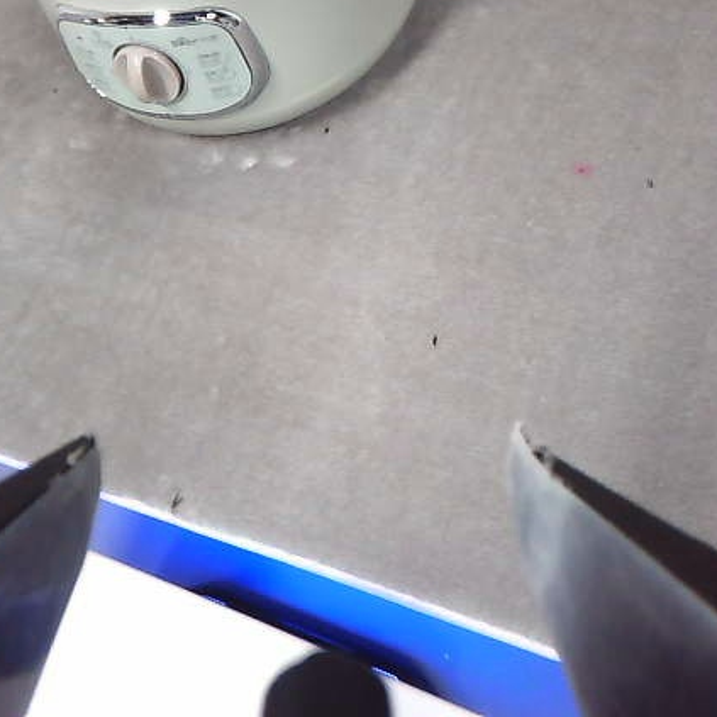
From the hand's current position, the pot at x=221, y=31 is to the left.
Depth-wise, along the approach, the pot at x=221, y=31 lies in front of the fingers by 306 millimeters.
The tool-frame vertical offset from the gripper line to the pot at x=221, y=31 comes out to 62 millimeters up.
